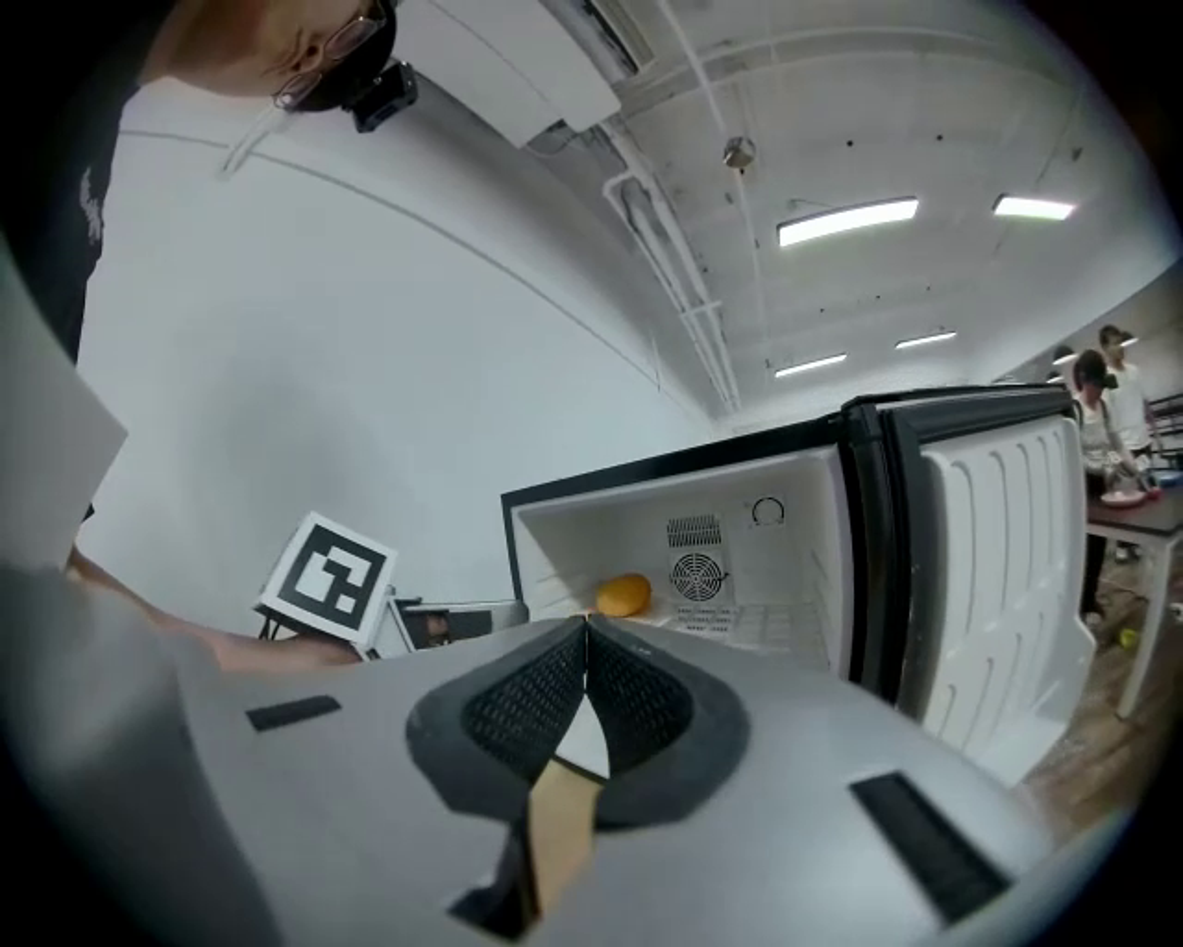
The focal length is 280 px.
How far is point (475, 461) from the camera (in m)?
0.659
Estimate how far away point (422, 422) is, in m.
0.554
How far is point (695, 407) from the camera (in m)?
3.310
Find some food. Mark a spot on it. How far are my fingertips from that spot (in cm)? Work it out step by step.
Where the fingertips would meet: pixel (574, 605), depth ≈ 10.7 cm
Food: pixel (623, 594), depth ≈ 38.5 cm
Forward = object depth − fingertip depth = 38.5 − 10.7 = 27.8 cm
Right of the fingertips ≈ 5.4 cm
Down from the fingertips ≈ 12.1 cm
Straight-line distance = √(forward² + right² + down²) = √(27.8² + 5.4² + 12.1²) = 30.8 cm
